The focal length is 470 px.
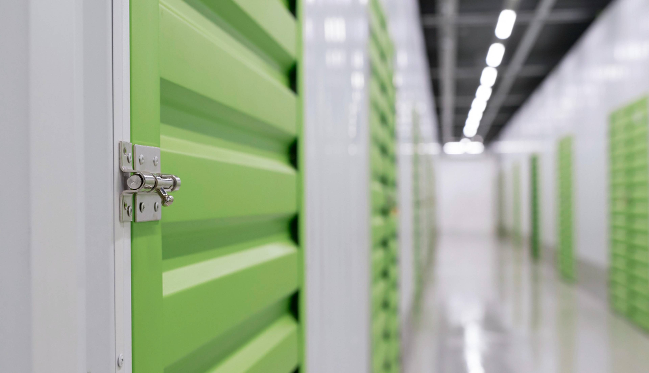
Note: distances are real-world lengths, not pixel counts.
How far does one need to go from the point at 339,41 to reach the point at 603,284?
6.51 m

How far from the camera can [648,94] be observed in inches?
204

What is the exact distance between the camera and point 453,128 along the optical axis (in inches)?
701

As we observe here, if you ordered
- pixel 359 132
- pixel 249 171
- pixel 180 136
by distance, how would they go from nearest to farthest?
pixel 180 136 → pixel 249 171 → pixel 359 132

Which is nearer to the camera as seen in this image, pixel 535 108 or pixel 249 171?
pixel 249 171

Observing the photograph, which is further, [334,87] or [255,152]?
[334,87]

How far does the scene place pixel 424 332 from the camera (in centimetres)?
507

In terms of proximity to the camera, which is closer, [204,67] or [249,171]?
[204,67]

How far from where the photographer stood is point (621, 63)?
6.08 metres

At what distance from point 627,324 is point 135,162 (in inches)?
250

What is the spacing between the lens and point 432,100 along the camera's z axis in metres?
12.8

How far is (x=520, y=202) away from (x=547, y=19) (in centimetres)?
834

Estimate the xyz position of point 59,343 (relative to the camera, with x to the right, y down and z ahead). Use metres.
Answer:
(-0.28, 0.17, 0.49)

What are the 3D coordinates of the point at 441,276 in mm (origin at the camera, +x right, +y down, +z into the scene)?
(2222, 1707, 8875)

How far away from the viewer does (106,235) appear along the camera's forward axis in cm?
55

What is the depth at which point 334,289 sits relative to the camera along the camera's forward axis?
1693 mm

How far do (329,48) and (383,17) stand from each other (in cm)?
135

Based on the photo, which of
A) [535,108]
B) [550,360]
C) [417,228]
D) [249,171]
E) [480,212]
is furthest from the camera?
[480,212]

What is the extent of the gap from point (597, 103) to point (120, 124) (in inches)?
313

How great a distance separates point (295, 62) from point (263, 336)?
732 millimetres

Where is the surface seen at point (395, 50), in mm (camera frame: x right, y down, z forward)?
(562, -1085, 3711)

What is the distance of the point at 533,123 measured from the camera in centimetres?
1216

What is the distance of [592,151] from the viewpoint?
7.23 m
